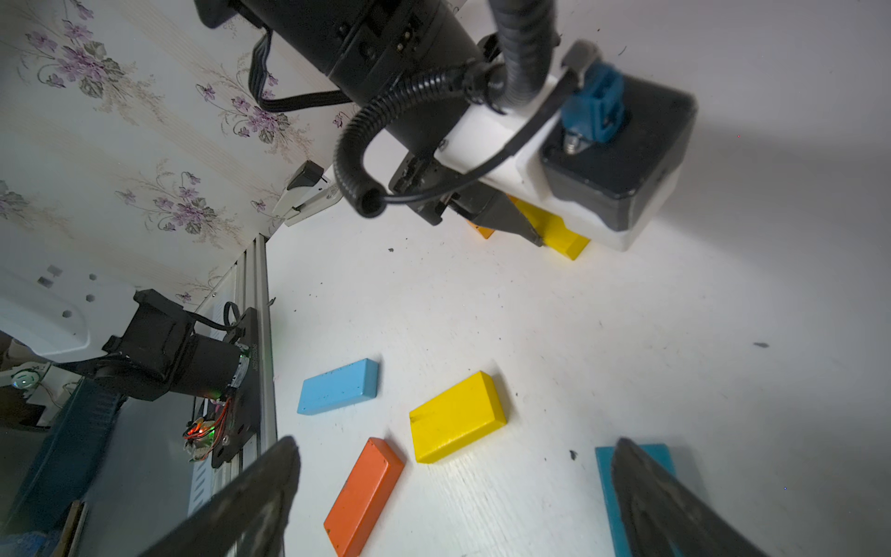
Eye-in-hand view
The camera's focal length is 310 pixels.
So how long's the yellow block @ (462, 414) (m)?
About 0.062 m.

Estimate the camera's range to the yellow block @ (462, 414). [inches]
It's roughly 7.5 in from the lens.

